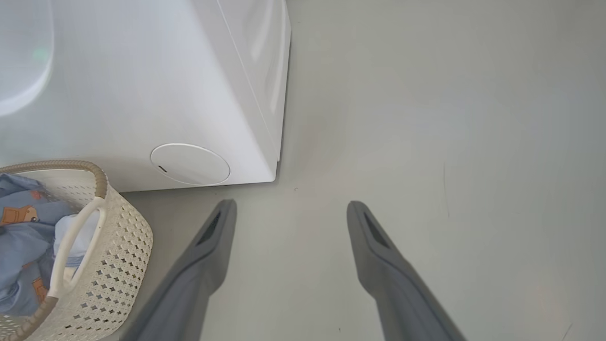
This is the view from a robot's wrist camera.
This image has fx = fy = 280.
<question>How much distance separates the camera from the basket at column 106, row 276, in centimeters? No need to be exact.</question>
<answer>31</answer>
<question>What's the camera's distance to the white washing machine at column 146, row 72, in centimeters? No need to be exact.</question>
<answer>24</answer>
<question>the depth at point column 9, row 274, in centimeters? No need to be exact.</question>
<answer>30</answer>
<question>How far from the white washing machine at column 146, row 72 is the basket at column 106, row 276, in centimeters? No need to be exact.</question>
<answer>24</answer>
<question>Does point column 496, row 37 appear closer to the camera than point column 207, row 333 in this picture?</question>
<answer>no</answer>
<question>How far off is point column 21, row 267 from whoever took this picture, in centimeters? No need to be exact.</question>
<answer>32</answer>
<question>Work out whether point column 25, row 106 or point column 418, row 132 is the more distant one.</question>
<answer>point column 418, row 132</answer>
